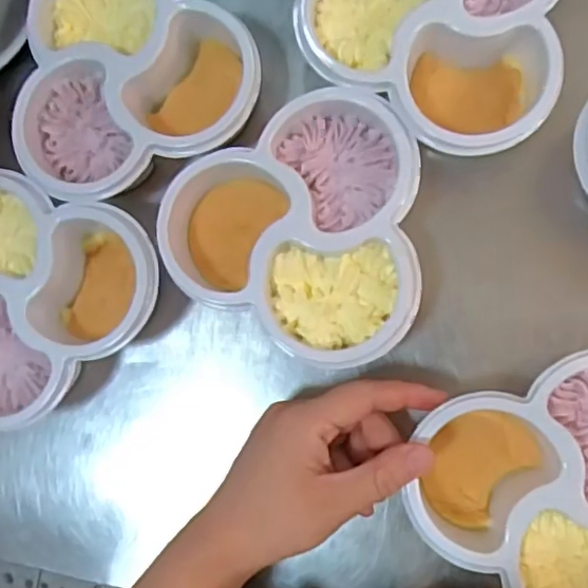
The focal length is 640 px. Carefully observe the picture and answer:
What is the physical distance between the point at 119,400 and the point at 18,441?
0.070 m

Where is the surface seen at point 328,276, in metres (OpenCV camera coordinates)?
(0.019, -0.010, 0.341)

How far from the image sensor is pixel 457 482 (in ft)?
1.116

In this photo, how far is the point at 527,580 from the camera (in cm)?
31.5

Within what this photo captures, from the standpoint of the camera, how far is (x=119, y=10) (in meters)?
0.376

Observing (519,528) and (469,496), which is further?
(469,496)

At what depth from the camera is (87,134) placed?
14.42 inches

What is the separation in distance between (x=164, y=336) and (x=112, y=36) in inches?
7.03

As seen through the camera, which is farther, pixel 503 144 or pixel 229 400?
pixel 229 400

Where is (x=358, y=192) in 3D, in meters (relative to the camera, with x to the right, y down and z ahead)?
(0.035, -0.054, 0.344)

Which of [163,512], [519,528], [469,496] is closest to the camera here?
[519,528]

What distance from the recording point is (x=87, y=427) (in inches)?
15.11

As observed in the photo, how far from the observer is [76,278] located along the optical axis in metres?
0.377

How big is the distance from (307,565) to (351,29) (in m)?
0.301

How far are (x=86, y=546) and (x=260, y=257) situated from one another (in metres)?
0.209

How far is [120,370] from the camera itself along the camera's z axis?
15.18 inches

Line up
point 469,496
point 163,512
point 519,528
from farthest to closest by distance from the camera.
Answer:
point 163,512, point 469,496, point 519,528

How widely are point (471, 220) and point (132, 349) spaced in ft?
0.703

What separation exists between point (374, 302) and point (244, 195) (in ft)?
0.317

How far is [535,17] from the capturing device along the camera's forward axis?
32.6 cm

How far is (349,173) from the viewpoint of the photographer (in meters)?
0.347

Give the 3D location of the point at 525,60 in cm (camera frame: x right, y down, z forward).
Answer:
(12.6, -12.7, 35.0)

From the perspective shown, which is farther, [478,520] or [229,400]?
[229,400]
